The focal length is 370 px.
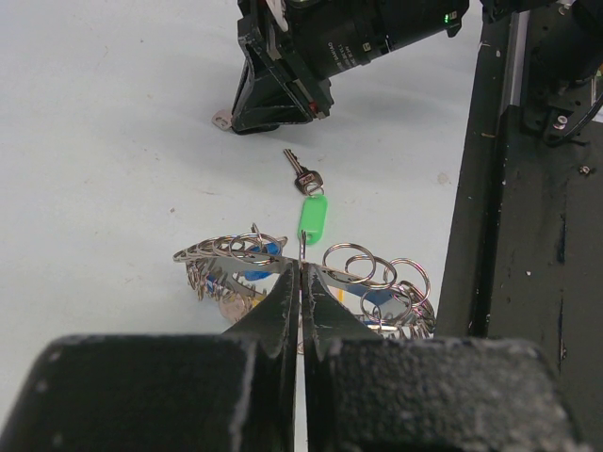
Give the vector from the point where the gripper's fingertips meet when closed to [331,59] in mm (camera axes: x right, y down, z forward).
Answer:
(21, -141, 117)

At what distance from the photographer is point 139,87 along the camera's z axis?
1.235 feet

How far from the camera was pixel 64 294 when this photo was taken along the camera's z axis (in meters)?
0.29

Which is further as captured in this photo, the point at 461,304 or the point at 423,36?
the point at 461,304

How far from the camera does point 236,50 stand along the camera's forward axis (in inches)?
15.84

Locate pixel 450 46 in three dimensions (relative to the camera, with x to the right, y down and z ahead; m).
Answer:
(0.168, -0.210, 0.421)

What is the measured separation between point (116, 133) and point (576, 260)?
0.44 metres

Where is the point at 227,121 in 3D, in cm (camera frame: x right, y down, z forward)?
(-7.7, -10.7, 36.5)

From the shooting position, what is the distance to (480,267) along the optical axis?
0.32m

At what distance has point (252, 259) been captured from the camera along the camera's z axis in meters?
0.18

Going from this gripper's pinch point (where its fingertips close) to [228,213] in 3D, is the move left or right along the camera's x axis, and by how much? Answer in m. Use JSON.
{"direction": "left", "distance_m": 0.066}

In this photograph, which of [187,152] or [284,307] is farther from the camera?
[187,152]

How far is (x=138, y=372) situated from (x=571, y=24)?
47.7 cm

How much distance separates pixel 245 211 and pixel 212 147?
0.08 meters

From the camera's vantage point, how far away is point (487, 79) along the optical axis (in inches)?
16.29

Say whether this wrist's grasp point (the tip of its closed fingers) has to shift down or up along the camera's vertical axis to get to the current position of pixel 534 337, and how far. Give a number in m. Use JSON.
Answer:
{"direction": "down", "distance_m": 0.071}

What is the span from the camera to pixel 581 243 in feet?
1.09

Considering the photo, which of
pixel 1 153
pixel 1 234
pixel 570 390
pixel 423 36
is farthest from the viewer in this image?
pixel 1 153

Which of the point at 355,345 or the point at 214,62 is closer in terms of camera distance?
the point at 355,345

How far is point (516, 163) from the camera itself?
362 millimetres

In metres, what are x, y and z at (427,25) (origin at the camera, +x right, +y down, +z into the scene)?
(0.083, -0.138, 0.247)

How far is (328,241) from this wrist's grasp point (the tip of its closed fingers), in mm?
175

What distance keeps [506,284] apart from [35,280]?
0.39 m

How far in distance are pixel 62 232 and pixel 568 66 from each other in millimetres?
515

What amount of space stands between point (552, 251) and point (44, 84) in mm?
517

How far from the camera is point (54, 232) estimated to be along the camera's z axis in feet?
1.02

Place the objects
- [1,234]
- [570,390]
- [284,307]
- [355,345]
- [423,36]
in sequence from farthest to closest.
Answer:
1. [1,234]
2. [570,390]
3. [423,36]
4. [284,307]
5. [355,345]
